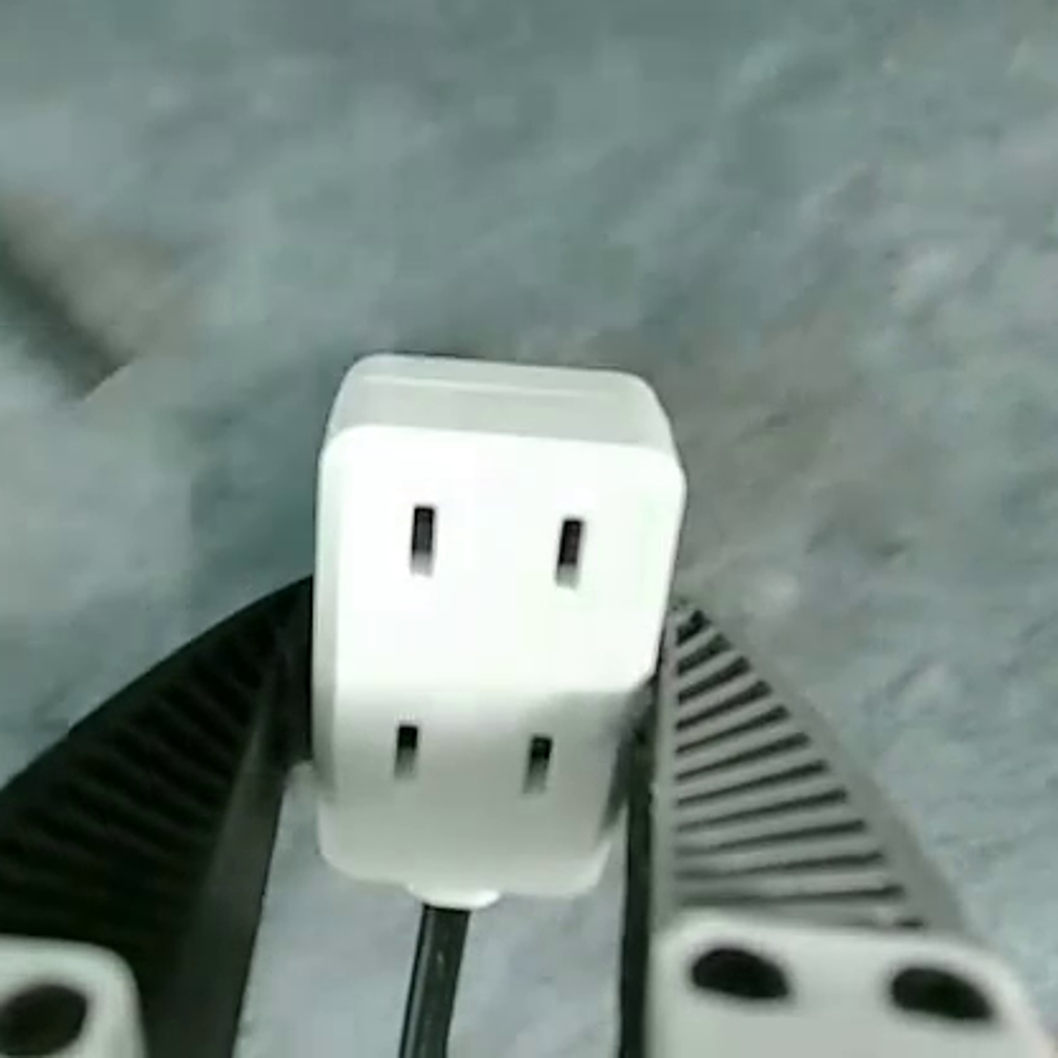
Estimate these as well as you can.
Test: the white socket block located at (499, 517) width greater than 14 mm? Write 1 for yes and 0 for no.
=> 1
From this vantage point, how far off is the white socket block located at (499, 517)? Answer in a sentence.
=> From where the picture was taken, the white socket block located at (499, 517) is about 98 mm away.
Roughly how long would you say the white socket block located at (499, 517) is? Answer in a sentence.
=> In real life, the white socket block located at (499, 517) is about 56 mm long.
